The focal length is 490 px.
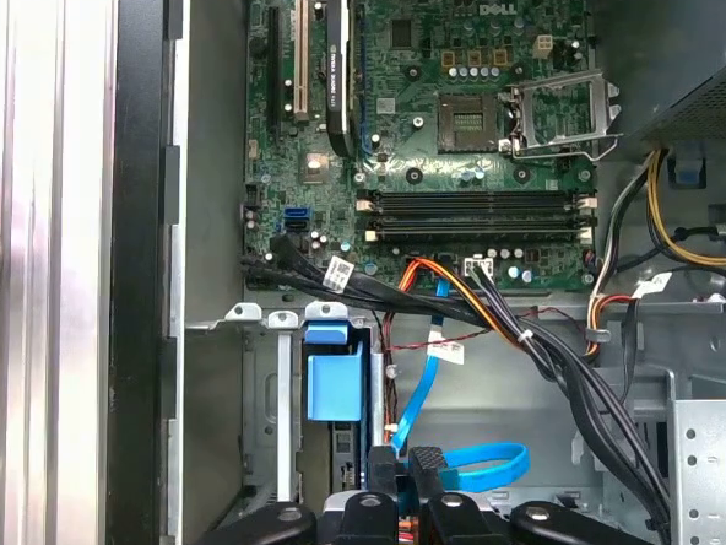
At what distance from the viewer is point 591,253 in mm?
325

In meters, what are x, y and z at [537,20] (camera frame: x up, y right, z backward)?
(0.180, 0.125, -0.346)

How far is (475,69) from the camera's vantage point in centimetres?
33.8

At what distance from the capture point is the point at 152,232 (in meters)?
0.19

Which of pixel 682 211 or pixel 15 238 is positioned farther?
pixel 15 238

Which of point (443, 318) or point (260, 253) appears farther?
point (260, 253)

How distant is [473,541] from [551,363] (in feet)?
0.64

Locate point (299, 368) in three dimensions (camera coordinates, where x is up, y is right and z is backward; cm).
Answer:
(-4.1, -2.6, -20.4)

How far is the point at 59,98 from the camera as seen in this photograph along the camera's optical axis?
384 millimetres

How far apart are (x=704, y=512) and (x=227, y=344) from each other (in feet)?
0.87

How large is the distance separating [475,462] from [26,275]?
14.03 inches

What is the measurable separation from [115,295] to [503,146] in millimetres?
263

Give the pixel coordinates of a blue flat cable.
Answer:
[478, 464]

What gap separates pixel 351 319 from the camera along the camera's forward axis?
0.20 metres

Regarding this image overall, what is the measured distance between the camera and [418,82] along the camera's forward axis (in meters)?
0.35

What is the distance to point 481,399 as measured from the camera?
0.35 m

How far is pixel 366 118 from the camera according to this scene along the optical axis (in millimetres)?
347

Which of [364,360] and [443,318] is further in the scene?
[443,318]
